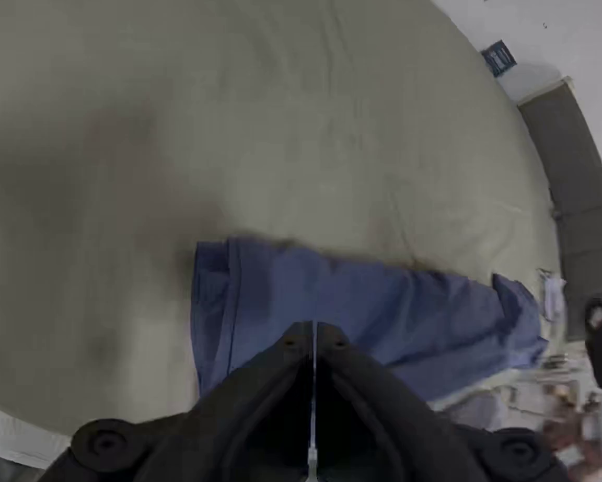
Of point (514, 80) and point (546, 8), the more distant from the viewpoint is point (514, 80).
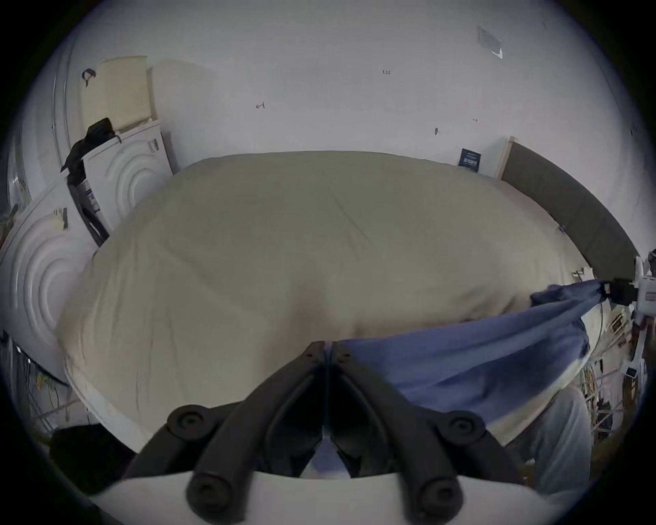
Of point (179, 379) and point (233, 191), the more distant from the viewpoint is point (233, 191).
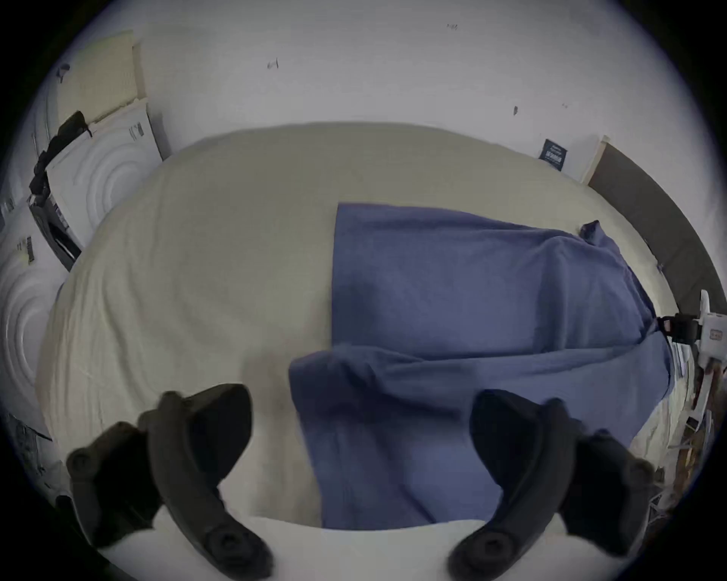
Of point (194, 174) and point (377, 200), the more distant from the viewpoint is point (194, 174).
